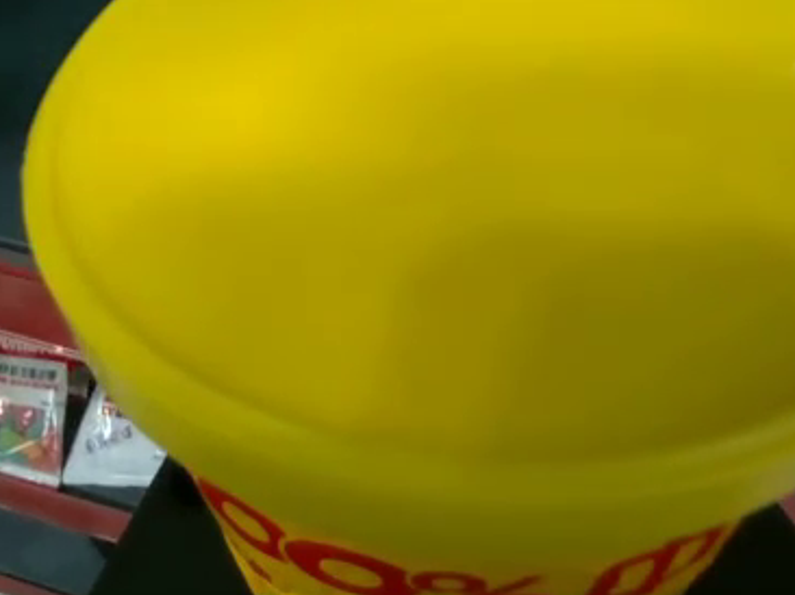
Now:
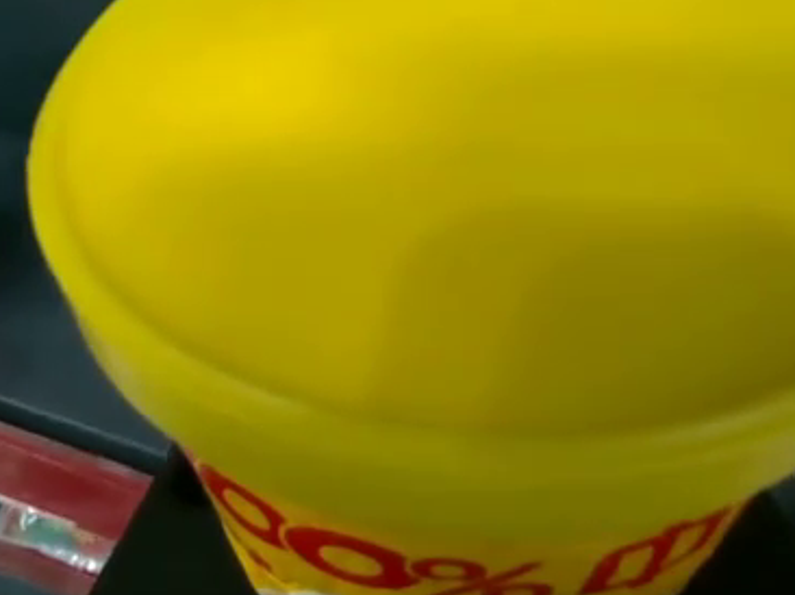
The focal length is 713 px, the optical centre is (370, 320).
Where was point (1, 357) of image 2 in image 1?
out of view
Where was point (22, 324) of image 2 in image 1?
out of view
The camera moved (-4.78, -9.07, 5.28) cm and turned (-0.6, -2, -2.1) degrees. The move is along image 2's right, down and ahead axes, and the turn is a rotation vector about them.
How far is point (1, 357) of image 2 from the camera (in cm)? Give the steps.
Match in image 1: out of view, so can't triangulate
Estimated depth ~ 29.5 cm
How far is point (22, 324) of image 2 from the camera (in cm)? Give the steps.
Match in image 1: out of view, so can't triangulate
Estimated depth ~ 30.4 cm
